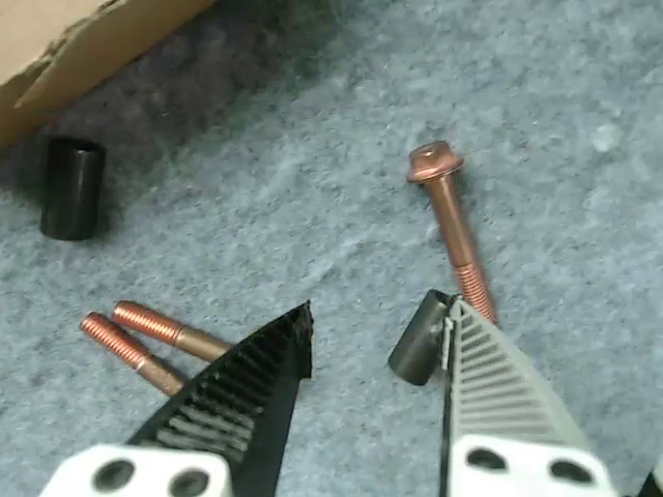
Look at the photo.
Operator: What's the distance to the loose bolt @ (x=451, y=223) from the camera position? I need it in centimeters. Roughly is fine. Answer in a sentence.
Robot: It's about 17 cm away.
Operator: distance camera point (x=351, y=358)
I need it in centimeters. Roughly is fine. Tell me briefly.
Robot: Approximately 20 cm.
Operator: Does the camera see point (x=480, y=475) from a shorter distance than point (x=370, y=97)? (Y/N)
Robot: Y
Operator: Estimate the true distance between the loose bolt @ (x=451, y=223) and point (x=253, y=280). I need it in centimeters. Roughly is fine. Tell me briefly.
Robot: Best guess: 8 cm.
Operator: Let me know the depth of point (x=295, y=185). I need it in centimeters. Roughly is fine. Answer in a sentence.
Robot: I'd say 18 cm.
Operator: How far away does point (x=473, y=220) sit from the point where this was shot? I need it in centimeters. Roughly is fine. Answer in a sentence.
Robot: It's about 18 cm away.
